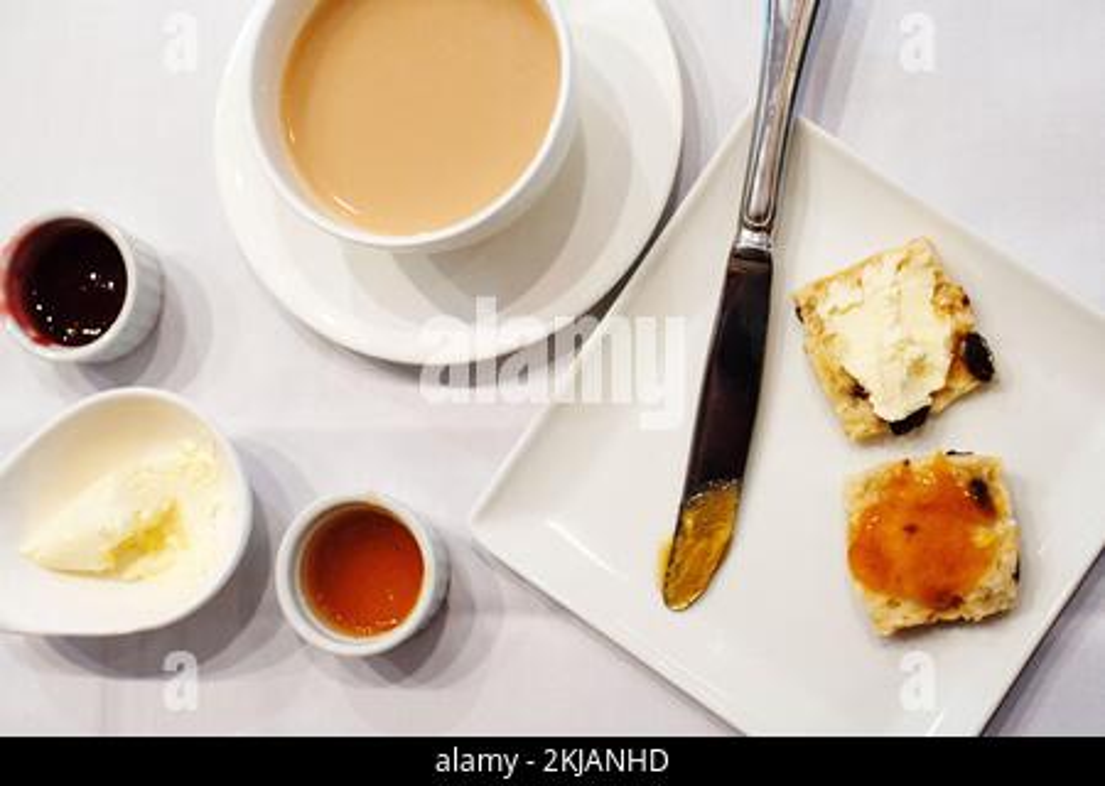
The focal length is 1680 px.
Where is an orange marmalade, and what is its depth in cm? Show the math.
Location: (924, 536)
Endpoints: (872, 590), (978, 480)
Apparent span = sqrt((978 - 872)^2 + (590 - 480)^2) = 153 px
True span ≈ 4.8 cm
Depth = focal length * true span / apparent span = 1680 * 4.8 / 153 = 52.7 cm
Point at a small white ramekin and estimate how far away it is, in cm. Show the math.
Location: (303, 605)
Endpoints: (276, 583), (448, 575)
Apparent span = sqrt((448 - 276)^2 + (583 - 575)^2) = 172 px
True span ≈ 5.6 cm
Depth = focal length * true span / apparent span = 1680 * 5.6 / 172 = 54.7 cm
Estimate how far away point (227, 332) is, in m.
0.583
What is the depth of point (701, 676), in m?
0.535
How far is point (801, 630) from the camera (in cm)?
53.6
